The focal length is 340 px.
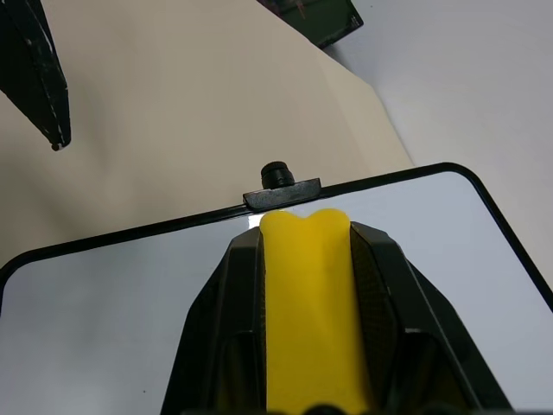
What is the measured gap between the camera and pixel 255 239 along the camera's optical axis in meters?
0.091

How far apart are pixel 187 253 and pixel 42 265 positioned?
4.4 cm

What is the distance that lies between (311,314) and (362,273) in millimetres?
16

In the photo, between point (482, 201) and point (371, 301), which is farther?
point (482, 201)

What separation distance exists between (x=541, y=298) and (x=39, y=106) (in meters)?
0.161

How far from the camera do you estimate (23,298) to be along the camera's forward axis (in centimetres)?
10.1

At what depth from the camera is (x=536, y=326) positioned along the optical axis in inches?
4.21

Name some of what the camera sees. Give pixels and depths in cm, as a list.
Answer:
- eraser [311,320]: 8.4 cm

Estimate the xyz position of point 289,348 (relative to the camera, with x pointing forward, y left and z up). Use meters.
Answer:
(0.081, -0.004, -0.034)

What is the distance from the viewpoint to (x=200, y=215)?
0.391ft

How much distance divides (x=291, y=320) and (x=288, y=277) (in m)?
0.011

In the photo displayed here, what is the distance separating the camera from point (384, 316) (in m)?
0.066

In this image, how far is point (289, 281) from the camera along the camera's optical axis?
0.090m

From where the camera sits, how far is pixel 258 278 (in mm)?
73

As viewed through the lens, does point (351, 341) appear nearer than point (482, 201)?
Yes

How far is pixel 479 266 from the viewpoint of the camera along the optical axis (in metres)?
0.115

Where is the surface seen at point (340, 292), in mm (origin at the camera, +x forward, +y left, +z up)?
(88, -18, -22)
